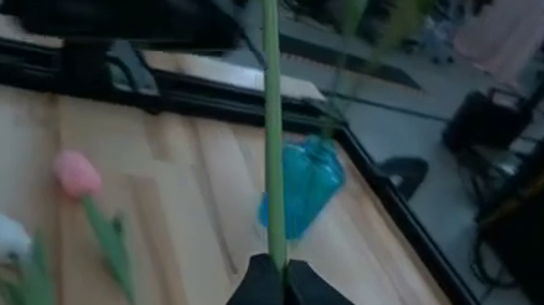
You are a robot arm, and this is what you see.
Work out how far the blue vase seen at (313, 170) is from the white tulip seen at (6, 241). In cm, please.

around 26.3 centimeters

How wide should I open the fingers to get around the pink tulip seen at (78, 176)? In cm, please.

around 3.1 centimeters

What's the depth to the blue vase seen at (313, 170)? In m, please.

around 0.442 meters

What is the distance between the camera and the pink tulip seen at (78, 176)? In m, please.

around 0.412 meters

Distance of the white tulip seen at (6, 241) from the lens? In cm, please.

around 34.3 centimeters

